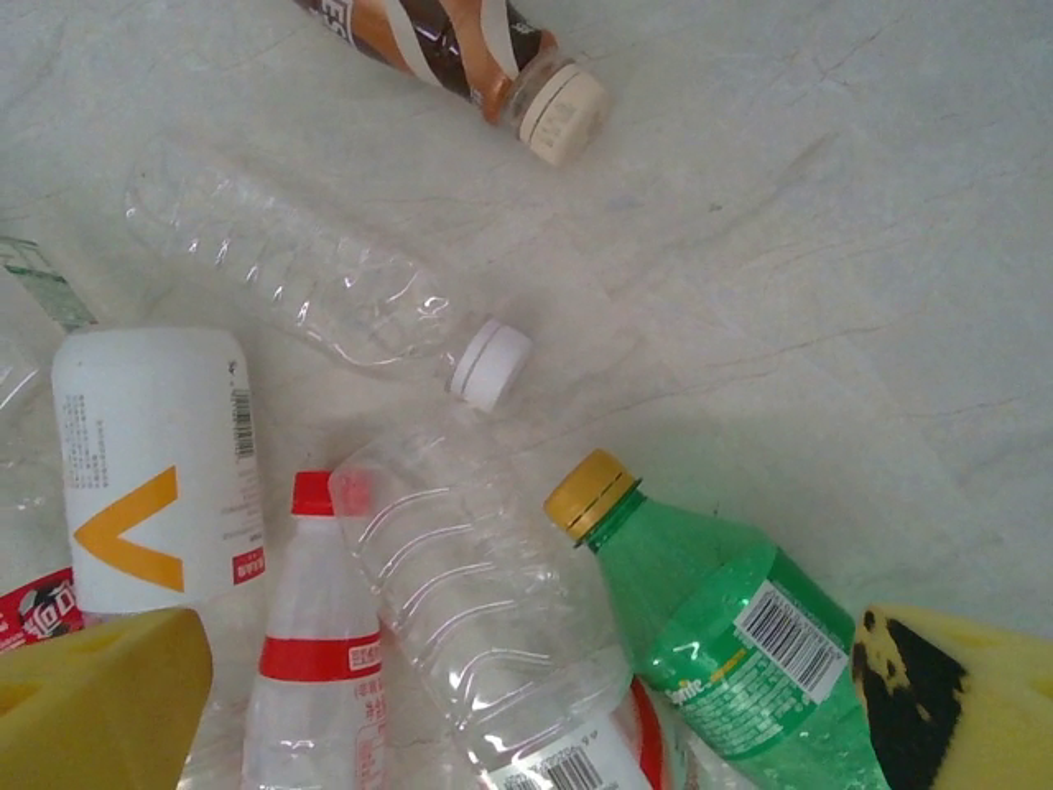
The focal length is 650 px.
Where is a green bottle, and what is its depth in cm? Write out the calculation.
Position in the image: (741, 642)
Edge pixels: (666, 697), (793, 563)
Size in the image = √((793 − 666)² + (697 − 563)²) = 185 px
True size ≈ 5.5 cm
Depth = focal length × true size / size in the image = 650 × 5.5 / 185 = 19.3 cm
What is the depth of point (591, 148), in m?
0.250
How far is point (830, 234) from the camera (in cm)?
23.0
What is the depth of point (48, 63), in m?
0.311
